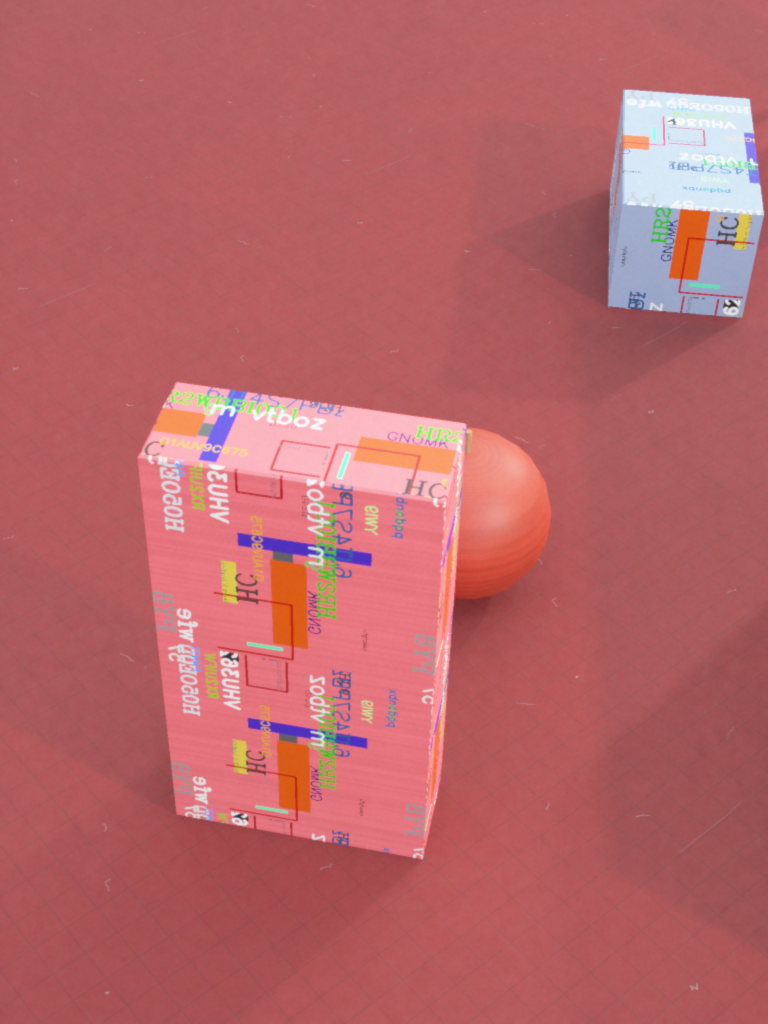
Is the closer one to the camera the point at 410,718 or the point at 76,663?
the point at 410,718

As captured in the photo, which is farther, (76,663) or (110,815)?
(76,663)

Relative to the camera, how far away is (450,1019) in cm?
50.2

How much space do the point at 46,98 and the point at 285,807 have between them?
1.923 ft

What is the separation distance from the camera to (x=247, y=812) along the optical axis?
0.550 m

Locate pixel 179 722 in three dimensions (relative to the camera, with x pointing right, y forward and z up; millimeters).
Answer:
(-69, 524, -71)

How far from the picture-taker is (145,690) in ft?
1.982

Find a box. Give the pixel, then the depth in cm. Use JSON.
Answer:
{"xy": [683, 204], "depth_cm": 76.7}

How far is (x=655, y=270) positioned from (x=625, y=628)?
0.235m

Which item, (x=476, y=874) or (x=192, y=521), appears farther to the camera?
(x=476, y=874)

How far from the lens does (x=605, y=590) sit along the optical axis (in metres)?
0.651

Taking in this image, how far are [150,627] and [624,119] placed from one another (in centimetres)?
39.8

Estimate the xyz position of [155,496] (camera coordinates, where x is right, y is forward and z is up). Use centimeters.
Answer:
(-6.7, 45.6, 0.5)

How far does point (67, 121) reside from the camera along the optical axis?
946mm

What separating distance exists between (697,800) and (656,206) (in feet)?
1.066

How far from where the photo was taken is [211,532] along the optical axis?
18.15 inches

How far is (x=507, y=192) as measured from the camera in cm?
89.5

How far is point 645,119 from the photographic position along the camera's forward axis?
832 mm
